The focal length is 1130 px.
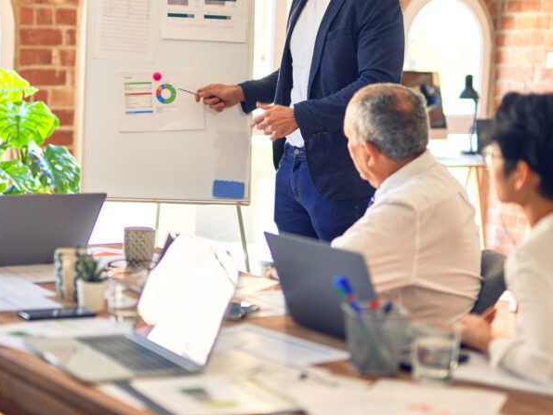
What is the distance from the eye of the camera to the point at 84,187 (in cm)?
421

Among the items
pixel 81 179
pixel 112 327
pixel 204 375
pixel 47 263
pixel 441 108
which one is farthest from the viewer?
pixel 441 108

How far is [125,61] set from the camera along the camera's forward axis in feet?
13.6

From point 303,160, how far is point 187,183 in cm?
78

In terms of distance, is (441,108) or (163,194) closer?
(163,194)

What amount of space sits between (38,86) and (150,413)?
12.6 feet

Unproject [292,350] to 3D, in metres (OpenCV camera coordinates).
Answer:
(0.03, 0.25, 2.02)

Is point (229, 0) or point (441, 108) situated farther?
point (441, 108)

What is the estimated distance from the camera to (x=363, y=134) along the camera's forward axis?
2.51 metres

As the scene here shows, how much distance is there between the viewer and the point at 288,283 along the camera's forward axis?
2225 mm

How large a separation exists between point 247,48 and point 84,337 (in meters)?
2.34

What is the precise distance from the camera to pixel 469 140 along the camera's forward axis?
6716mm

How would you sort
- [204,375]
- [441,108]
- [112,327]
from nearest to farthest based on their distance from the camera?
[204,375]
[112,327]
[441,108]

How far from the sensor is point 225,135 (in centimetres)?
421

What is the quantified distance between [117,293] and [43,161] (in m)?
2.42

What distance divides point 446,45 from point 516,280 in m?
5.02

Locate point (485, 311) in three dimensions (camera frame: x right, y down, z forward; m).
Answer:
(0.45, 0.22, 2.49)

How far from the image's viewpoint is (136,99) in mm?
4166

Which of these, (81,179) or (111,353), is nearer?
(111,353)

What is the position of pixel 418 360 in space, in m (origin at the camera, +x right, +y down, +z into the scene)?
(0.23, 0.24, 1.83)

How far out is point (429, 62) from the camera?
6.75 metres

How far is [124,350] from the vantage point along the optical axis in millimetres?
1966

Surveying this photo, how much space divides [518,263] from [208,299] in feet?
1.80
